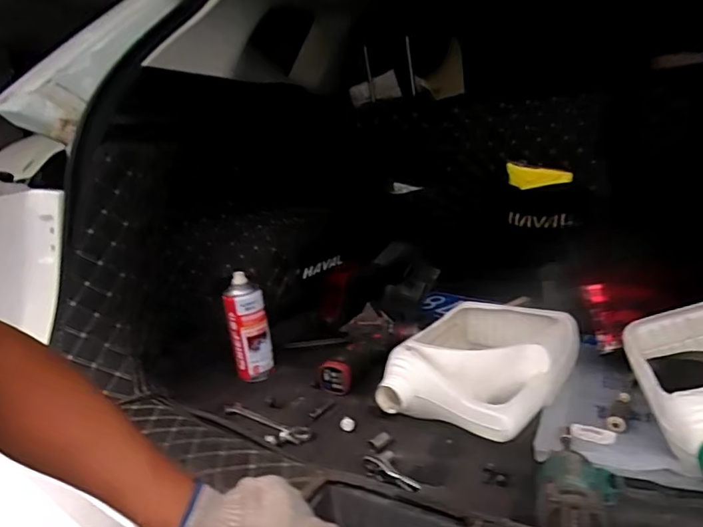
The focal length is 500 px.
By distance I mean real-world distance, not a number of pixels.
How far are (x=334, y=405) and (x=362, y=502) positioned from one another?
0.244 meters

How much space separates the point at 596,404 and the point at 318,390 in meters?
0.402

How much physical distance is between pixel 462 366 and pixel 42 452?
1.568 feet

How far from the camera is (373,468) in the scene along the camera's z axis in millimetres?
563

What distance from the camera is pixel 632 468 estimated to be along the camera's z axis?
54.4cm

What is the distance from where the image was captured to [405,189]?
118.4 cm

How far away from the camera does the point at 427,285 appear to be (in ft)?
3.393

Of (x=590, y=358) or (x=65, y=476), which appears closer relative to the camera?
(x=65, y=476)

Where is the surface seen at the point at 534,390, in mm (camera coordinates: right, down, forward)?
(227, 157, 618)

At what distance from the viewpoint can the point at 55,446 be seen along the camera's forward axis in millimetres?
380

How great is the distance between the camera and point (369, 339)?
2.888ft

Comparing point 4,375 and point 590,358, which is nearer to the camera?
point 4,375

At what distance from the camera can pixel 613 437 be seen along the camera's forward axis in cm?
61.0

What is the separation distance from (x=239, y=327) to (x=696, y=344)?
0.681 m

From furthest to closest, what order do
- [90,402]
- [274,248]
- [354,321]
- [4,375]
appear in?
[274,248] → [354,321] → [90,402] → [4,375]

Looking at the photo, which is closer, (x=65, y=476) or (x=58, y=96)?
(x=65, y=476)

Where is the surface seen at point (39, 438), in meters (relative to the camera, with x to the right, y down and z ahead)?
(-0.237, 0.133, 0.378)

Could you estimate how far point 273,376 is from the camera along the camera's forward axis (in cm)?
84.4

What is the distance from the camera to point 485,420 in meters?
0.572

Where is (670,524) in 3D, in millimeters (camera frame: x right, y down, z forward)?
(268, 220, 420)

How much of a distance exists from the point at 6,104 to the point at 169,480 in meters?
0.666

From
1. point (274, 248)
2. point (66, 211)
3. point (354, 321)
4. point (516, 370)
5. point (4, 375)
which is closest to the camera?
point (4, 375)

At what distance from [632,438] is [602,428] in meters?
0.033
